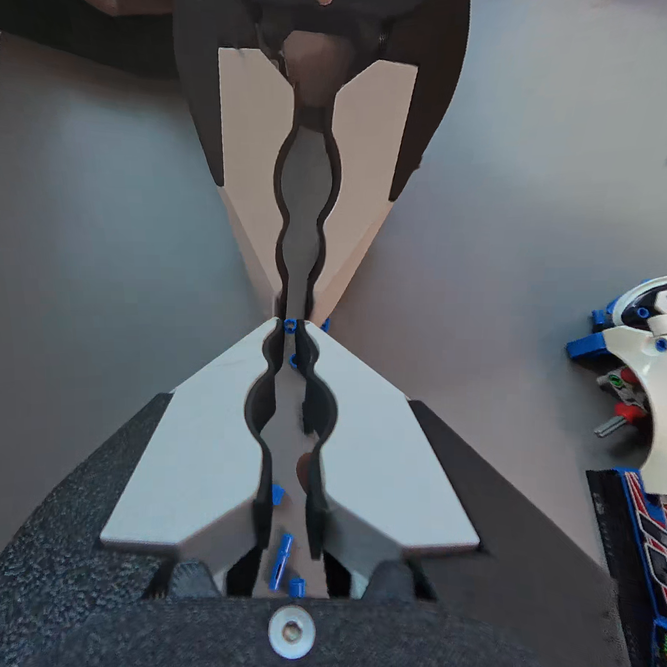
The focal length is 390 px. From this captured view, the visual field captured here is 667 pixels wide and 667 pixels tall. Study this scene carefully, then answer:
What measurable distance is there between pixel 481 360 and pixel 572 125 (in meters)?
0.160

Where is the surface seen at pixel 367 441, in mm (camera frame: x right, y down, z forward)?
(7, 24, 83)

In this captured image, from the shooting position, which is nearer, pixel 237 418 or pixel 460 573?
pixel 460 573

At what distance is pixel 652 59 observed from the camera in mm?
281

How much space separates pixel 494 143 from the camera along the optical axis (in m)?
0.250

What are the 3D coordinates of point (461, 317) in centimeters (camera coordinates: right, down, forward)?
(6.7, -0.6, 21.7)

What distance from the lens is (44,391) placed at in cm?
17.9

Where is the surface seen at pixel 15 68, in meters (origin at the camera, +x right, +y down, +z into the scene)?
(-0.190, -0.156, 0.226)

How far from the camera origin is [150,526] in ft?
0.199

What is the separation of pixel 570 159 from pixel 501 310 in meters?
0.106

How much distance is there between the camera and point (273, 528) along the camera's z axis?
0.176m

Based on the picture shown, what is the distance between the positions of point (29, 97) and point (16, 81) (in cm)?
1.4

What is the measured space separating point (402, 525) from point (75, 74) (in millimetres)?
298

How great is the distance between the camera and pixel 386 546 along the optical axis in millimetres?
64

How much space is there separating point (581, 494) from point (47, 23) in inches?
15.34

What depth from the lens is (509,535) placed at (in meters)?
0.066

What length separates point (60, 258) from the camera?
19.8cm

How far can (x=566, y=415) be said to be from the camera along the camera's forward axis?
209mm

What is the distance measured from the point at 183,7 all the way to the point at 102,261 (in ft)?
0.414

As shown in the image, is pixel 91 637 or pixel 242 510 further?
pixel 242 510
